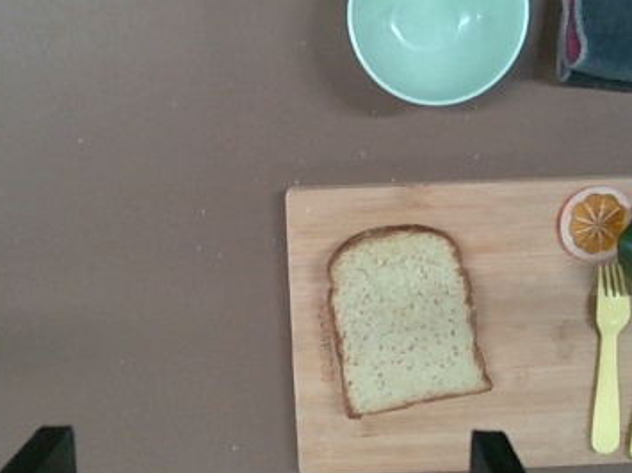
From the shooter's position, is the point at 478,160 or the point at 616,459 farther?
the point at 616,459

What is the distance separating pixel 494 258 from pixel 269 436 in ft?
0.772

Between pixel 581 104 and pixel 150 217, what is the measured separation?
34.0 centimetres

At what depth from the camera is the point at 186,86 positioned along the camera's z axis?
0.510 metres

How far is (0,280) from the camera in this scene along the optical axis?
1.799 feet

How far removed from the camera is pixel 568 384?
21.77 inches

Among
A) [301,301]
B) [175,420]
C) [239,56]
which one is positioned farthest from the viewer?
[175,420]

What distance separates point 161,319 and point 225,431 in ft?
0.359

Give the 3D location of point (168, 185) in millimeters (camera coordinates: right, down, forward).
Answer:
(-113, -39, 529)

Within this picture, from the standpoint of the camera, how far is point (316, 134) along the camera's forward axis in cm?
51.8

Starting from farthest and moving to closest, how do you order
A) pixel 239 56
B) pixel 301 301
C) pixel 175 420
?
pixel 175 420 > pixel 301 301 > pixel 239 56

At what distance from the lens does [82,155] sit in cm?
52.3

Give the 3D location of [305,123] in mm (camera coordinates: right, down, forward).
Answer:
(-8, -86, 516)

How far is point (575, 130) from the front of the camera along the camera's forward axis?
516 mm

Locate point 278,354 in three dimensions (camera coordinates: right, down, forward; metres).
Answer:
(-0.030, 0.095, 0.563)

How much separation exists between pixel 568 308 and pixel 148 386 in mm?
341

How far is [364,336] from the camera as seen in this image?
0.534 m

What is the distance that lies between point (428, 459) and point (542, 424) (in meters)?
0.097

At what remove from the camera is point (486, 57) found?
0.468 m

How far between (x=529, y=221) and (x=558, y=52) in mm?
128

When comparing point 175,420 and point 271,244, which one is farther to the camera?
point 175,420

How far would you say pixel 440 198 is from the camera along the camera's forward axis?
51.6cm

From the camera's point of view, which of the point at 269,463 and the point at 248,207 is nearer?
the point at 248,207
